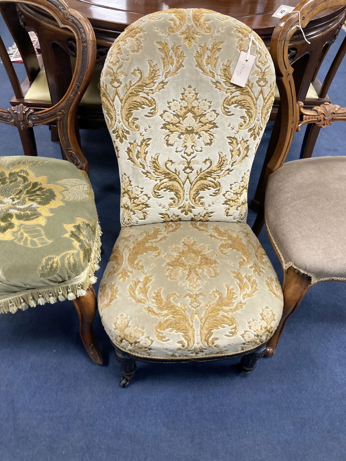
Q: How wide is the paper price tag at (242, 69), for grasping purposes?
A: 0.04 meters
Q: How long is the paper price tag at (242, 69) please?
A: 0.08 meters
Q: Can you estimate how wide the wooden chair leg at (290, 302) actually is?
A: 0.04 meters
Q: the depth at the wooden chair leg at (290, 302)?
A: 1.36 meters
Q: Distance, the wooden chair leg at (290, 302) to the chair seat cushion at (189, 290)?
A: 0.31 meters
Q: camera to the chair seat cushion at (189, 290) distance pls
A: 1.26 meters
